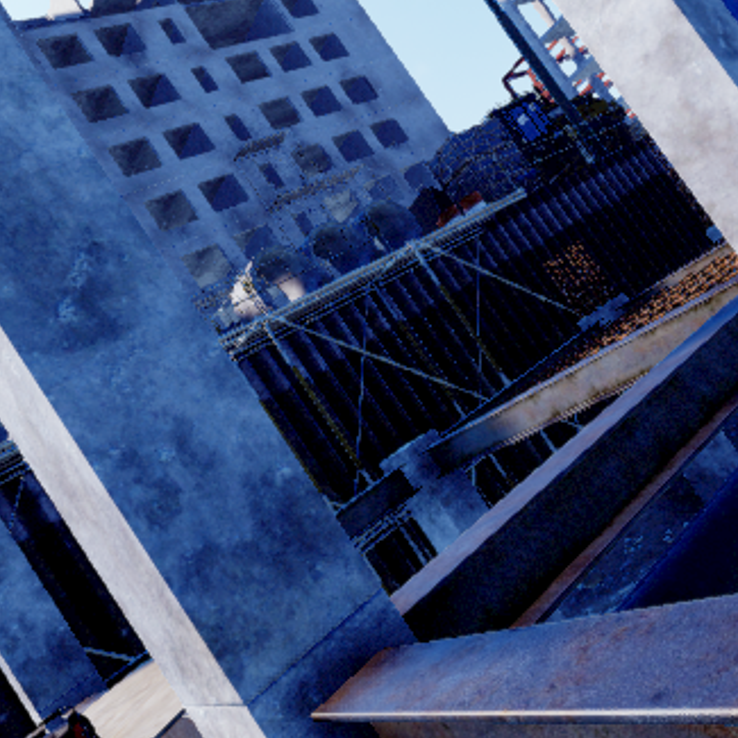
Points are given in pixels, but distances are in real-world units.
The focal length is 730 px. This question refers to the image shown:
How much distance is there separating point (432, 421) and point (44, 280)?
13411mm

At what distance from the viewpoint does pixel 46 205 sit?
2321mm

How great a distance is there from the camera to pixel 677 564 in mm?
7003

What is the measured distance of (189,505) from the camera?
7.05 ft

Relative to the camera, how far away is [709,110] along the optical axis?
5438mm

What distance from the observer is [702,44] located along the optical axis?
209 inches

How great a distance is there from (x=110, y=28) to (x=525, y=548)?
172 ft

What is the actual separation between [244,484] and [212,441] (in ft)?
0.57

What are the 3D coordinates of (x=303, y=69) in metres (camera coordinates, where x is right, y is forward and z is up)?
(-5.13, 54.49, 21.46)

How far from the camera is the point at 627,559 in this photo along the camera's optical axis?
462 inches

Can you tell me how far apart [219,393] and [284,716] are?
102cm

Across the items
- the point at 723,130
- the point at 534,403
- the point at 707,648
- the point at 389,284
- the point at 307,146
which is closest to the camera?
the point at 707,648

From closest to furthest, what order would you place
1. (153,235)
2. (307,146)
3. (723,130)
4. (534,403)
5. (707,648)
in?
(707,648) < (723,130) < (534,403) < (153,235) < (307,146)

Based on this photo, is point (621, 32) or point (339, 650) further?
point (621, 32)

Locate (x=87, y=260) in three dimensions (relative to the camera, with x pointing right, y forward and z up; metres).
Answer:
(-0.93, 2.32, 0.35)

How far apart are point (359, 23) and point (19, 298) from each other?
63.6 m

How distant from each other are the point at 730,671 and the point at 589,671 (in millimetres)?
299

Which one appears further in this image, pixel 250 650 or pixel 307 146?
pixel 307 146

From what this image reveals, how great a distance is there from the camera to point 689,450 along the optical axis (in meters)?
3.78

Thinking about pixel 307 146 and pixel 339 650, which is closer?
pixel 339 650

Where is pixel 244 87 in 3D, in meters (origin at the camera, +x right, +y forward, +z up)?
(-8.83, 50.74, 19.01)

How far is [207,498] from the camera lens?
2190 mm

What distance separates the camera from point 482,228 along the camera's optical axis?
18.7 metres
